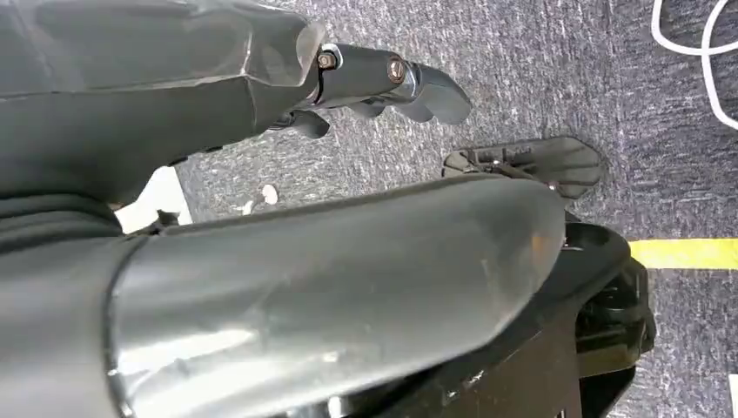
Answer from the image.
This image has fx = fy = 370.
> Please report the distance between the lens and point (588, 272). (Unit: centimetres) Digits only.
18.2
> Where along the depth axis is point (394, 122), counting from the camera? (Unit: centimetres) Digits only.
65.0
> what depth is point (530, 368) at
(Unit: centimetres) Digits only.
14.7
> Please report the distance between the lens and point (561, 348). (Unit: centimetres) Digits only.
16.0
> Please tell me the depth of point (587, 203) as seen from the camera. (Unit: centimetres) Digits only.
53.7
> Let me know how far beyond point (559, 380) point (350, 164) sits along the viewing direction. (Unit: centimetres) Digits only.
56.0
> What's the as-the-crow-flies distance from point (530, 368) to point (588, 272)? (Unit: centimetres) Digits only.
6.4
